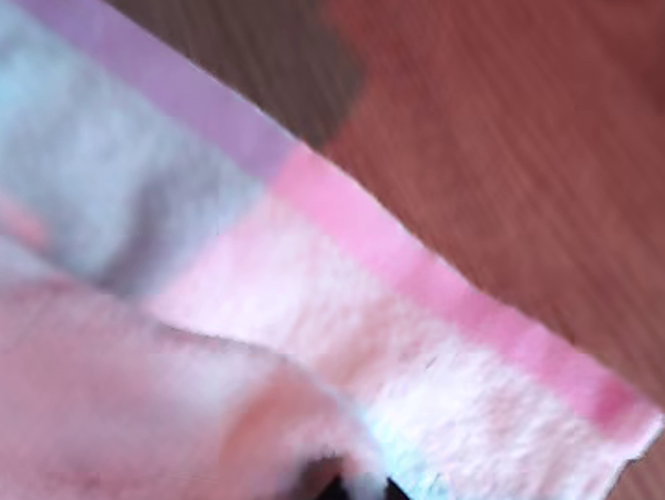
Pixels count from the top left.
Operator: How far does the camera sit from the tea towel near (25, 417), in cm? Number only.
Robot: 16.0
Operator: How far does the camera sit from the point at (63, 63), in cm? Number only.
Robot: 19.9
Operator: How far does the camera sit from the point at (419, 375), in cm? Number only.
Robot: 18.0
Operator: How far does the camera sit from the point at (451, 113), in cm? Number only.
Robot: 20.3
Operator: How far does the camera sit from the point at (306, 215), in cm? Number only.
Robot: 19.0
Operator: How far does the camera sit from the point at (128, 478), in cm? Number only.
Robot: 15.7
